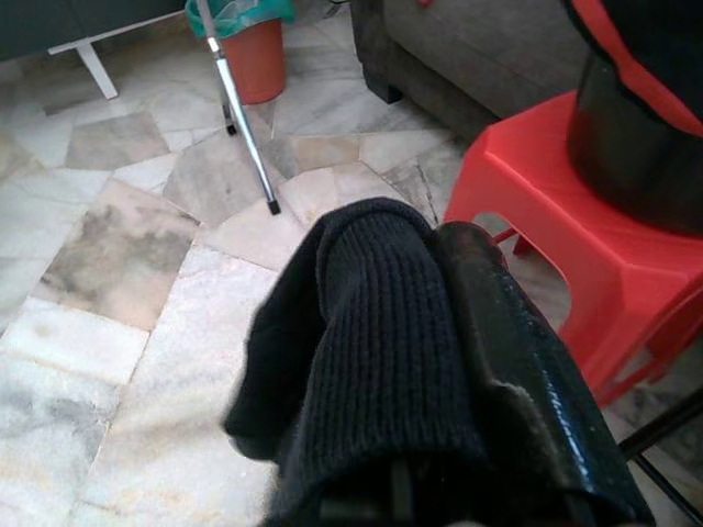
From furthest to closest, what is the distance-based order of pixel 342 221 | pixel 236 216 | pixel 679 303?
pixel 236 216
pixel 679 303
pixel 342 221

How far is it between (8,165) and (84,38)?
0.410 m

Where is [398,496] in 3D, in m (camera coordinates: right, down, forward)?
(0.007, 0.039, 0.071)

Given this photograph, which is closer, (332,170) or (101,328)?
(101,328)

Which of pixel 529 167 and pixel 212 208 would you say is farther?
pixel 212 208

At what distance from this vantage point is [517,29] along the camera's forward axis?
0.769 m

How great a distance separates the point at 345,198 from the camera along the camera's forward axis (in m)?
1.084

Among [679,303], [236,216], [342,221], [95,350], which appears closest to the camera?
[342,221]

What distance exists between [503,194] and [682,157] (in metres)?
0.184

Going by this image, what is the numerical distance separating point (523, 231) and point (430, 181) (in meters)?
0.629

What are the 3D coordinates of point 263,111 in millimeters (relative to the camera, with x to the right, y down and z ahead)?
(-267, -436, 1313)

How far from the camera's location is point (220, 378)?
0.819 metres

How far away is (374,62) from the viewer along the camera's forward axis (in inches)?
48.20

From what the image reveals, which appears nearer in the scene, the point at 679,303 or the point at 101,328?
the point at 679,303

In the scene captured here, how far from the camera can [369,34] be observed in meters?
1.174

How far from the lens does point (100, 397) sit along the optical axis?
805mm

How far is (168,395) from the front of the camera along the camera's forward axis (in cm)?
80.2

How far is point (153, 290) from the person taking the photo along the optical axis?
942 mm

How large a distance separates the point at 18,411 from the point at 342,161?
34.24 inches

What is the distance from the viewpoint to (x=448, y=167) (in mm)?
1140

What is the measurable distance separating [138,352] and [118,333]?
0.230 ft

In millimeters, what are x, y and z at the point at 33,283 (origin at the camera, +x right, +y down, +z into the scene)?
(-706, 58, 969)

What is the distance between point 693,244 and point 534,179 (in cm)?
15.4
